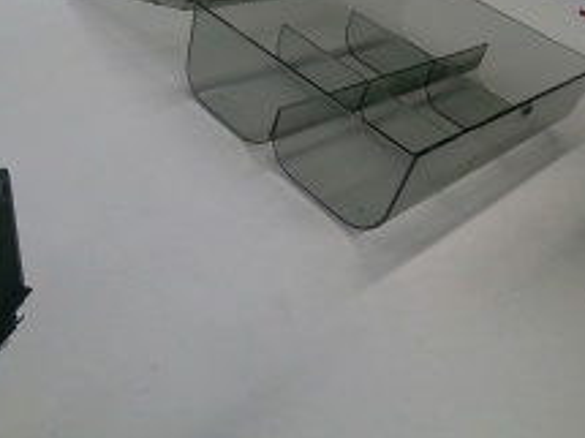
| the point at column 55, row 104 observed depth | 24.5 centimeters |
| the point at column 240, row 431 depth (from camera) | 16.4 centimeters |
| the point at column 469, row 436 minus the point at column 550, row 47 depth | -14.5 centimeters |
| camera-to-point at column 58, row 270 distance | 18.4 centimeters |
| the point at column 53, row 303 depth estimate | 17.5 centimeters |
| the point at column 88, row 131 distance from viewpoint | 23.8 centimeters |
